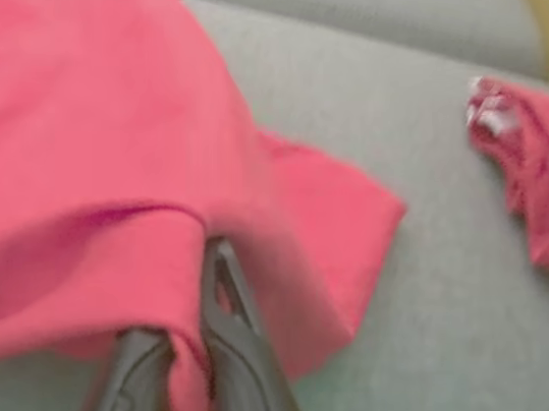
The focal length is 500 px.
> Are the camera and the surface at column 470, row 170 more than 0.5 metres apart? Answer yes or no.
no
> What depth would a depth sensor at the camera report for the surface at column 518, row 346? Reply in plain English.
Seen from the camera, the surface at column 518, row 346 lies at a depth of 0.235 metres.
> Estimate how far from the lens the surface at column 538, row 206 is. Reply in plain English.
From the viewpoint of this photo, the surface at column 538, row 206 is 0.270 metres away.
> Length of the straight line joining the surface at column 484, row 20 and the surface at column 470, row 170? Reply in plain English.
Taking depth into account, the surface at column 484, row 20 and the surface at column 470, row 170 are 0.365 metres apart.
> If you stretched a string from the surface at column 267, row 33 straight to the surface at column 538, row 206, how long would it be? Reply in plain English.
The estimated distance from the surface at column 538, row 206 to the surface at column 267, row 33 is 0.223 metres.
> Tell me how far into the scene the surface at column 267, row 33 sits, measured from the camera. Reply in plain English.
The depth at the surface at column 267, row 33 is 0.389 metres.
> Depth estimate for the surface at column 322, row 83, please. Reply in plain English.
From where the picture was taken, the surface at column 322, row 83 is about 0.346 metres away.
